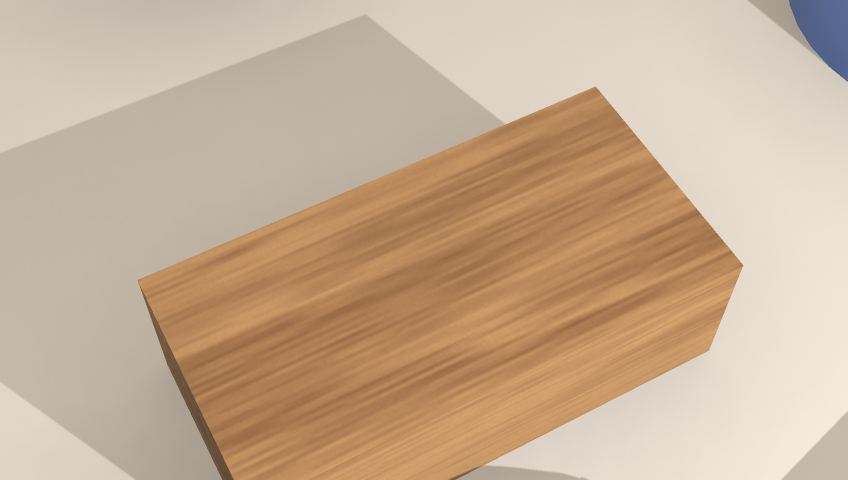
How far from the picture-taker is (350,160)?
0.944 feet

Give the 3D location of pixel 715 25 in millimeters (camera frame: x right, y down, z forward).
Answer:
(76, -56, 314)

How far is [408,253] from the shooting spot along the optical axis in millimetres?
233

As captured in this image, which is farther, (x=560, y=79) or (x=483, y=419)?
(x=560, y=79)

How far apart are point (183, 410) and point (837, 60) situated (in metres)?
0.180

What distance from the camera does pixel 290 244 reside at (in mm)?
234

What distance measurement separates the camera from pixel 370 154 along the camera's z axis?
11.37 inches

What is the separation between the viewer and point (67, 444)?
0.246 m

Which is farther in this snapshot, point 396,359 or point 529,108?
point 529,108

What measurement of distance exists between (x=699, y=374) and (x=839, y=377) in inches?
1.16

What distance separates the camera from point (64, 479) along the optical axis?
24.2 cm

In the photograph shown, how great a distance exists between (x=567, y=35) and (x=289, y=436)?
0.479 ft

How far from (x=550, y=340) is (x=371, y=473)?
0.041 m

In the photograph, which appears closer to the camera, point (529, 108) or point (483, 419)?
point (483, 419)

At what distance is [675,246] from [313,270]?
0.229 feet

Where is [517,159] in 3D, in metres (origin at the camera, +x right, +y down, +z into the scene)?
(0.019, -0.016, 0.246)

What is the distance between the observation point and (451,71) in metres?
0.304

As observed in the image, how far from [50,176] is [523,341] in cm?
12.8

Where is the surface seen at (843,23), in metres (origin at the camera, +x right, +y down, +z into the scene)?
(0.102, -0.053, 0.294)

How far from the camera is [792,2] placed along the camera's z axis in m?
0.316

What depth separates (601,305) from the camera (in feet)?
0.742
